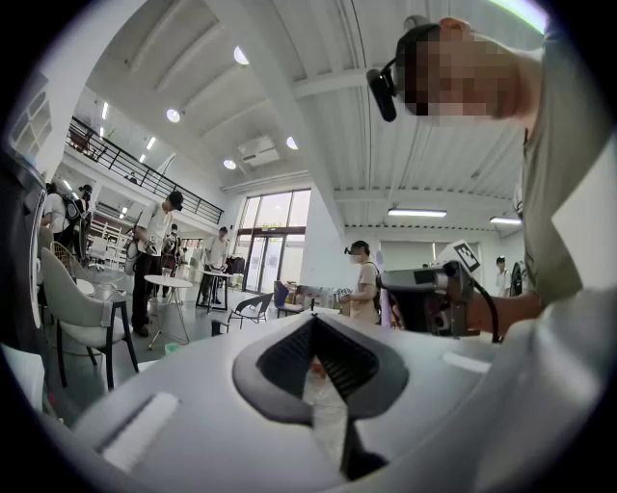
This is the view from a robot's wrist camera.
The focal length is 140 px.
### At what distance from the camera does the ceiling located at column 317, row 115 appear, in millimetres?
1265

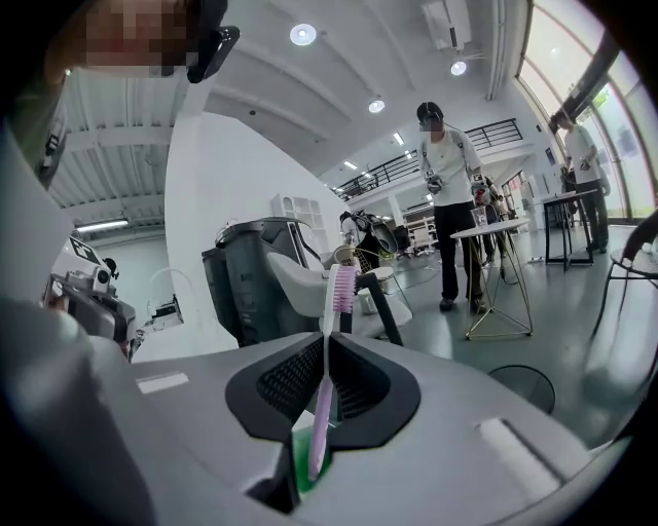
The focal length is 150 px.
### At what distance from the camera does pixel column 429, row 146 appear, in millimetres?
924

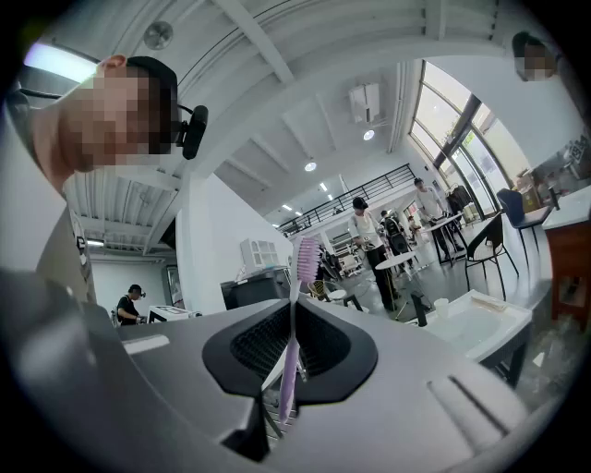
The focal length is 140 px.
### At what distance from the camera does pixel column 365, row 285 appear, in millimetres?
3092

